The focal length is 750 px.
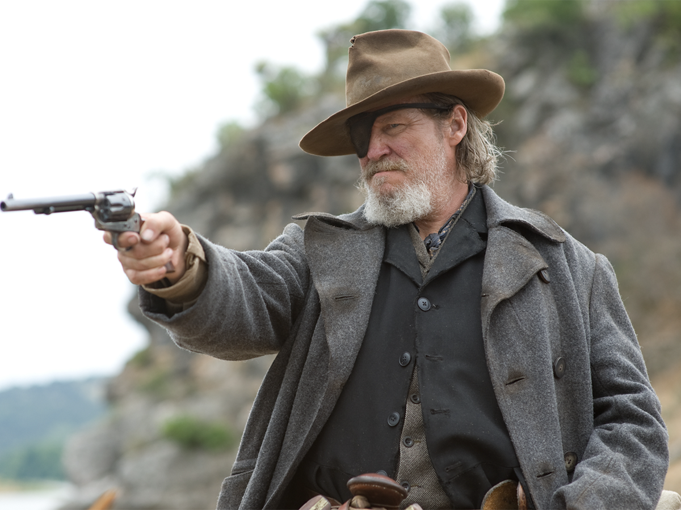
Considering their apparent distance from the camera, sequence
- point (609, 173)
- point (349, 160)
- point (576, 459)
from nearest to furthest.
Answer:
point (576, 459)
point (609, 173)
point (349, 160)

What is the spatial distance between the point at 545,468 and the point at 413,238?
1042 millimetres

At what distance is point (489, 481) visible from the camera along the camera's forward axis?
2.61 m

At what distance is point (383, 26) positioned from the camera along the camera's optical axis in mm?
31862

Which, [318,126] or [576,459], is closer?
[576,459]

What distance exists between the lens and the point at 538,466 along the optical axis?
8.31 ft

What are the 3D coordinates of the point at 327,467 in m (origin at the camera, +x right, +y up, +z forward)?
(-0.05, -0.78, 2.73)

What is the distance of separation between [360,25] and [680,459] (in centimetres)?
2543

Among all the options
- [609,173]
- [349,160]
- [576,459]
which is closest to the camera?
[576,459]

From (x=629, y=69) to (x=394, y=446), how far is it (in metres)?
24.6

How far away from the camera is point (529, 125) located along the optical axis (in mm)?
25126

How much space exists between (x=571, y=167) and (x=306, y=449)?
21546mm

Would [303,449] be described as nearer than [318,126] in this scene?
Yes

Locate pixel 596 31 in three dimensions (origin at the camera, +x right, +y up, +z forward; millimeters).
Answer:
(9082, 7942, 26736)

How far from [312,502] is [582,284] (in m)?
1.31

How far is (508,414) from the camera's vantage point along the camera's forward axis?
259cm

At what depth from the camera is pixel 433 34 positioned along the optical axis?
3448 centimetres

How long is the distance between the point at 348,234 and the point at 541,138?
2266cm

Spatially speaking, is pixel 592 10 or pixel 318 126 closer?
pixel 318 126

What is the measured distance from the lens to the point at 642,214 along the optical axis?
63.3 ft

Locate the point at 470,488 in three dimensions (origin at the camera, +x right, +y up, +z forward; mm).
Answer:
(450, -811, 2604)

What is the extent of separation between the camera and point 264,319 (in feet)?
8.97

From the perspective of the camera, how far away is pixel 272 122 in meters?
32.3
